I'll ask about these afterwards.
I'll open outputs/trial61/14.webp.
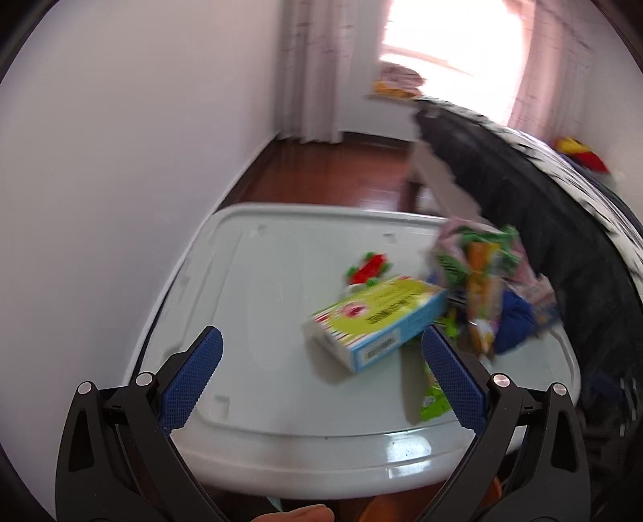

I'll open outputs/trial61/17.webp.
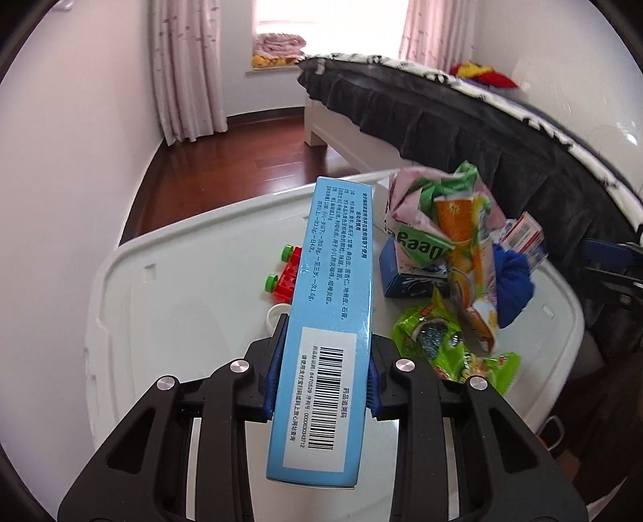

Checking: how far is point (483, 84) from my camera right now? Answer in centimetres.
140.6 centimeters.
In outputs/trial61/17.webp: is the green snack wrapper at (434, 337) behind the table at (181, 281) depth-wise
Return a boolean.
False
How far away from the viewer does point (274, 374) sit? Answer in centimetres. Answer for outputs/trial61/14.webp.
24.5 centimeters.
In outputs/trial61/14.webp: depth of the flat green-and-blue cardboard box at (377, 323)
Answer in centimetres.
24.1 centimeters.
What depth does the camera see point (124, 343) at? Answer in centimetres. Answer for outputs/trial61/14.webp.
40.8 centimeters.
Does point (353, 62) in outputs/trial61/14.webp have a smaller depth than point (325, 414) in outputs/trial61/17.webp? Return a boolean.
False
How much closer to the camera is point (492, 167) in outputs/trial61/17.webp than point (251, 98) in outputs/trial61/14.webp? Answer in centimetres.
61.8 centimeters.
